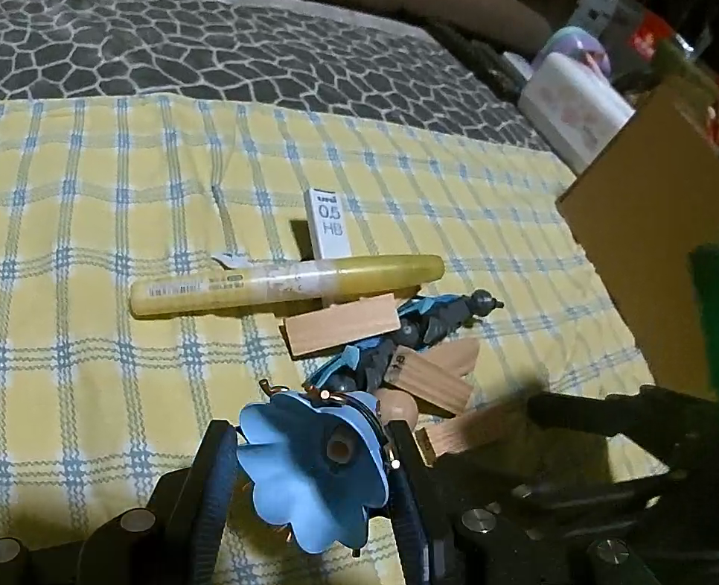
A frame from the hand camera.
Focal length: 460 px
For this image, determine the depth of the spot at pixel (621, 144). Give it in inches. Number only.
13
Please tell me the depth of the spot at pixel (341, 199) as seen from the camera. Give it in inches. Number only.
11
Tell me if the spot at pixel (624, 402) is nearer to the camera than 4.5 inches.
no
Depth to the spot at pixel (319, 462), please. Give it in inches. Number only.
4
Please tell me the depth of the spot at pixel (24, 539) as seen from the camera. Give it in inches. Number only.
4
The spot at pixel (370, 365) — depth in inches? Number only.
8
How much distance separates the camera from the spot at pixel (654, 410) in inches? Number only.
7
